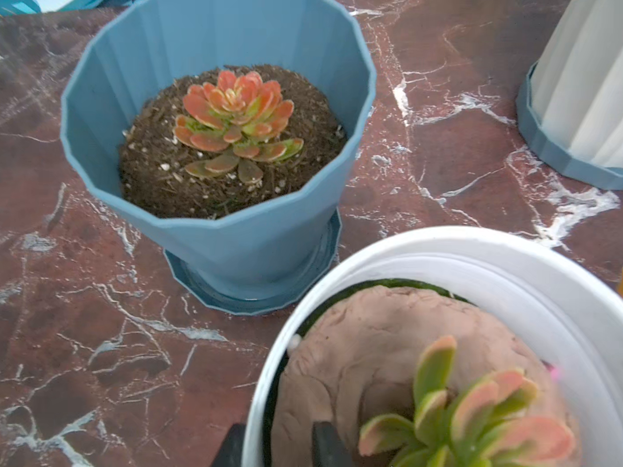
Sideways move to line up with the pinkish succulent located at (240,112), please. Report lengths in inches.
Left by 0.8in
I need the approach-axis distance from the fingertips to the pinkish succulent located at (240,112). Report lengths in inches.
Approximately 3.9in
How much approach distance remains between the fingertips and the white pot located at (581,306), in inches?
Approximately 0.5in
For the next grasp on the white pot located at (581,306), shift left or shift right?
Right
If I want the jaws centered on the white pot located at (581,306) vertically in the wrist view, how far up or down do I go, in inches?
Up by 1.5in
